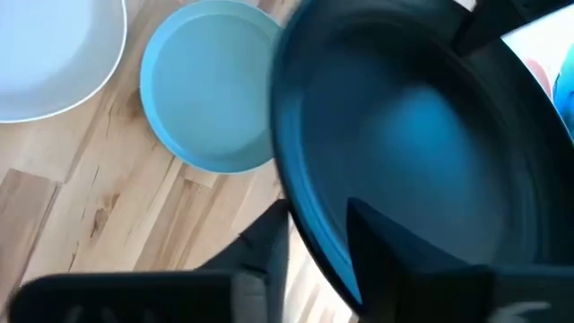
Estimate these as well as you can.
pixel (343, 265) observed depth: 10.2 centimetres.
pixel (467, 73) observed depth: 18.1 centimetres.
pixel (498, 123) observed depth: 17.9 centimetres.
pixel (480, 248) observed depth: 14.6 centimetres.
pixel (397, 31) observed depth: 16.2 centimetres.
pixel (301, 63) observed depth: 12.5 centimetres.
